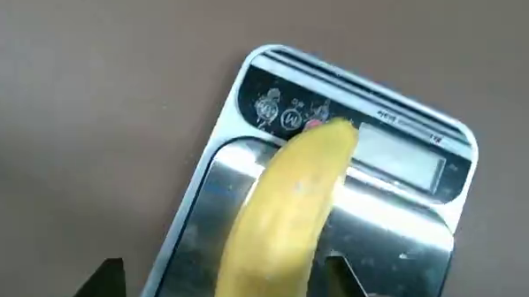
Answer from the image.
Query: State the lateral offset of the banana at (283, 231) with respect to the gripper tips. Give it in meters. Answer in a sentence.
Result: The TCP must translate sideways to align with the banana at (283, 231), by 0.024 meters to the right.
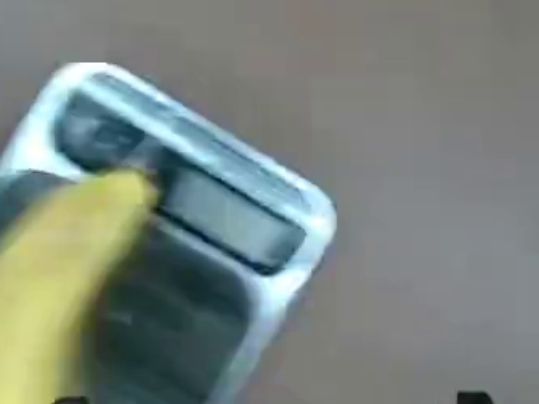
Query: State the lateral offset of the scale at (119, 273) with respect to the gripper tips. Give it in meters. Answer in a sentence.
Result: The TCP must translate sideways to align with the scale at (119, 273), by 0.084 meters to the left.
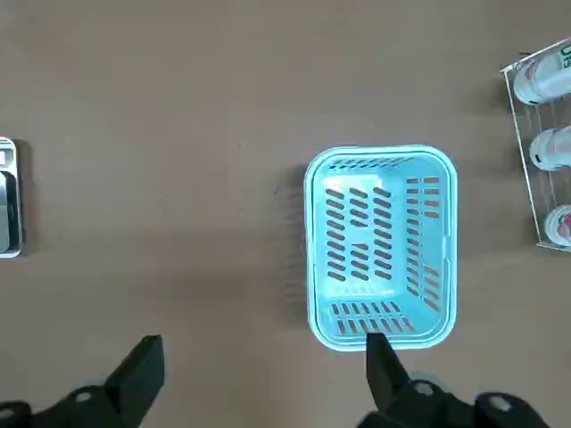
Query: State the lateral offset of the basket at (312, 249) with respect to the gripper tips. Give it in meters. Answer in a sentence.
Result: The TCP must translate sideways to align with the basket at (312, 249), by 0.042 meters to the right.
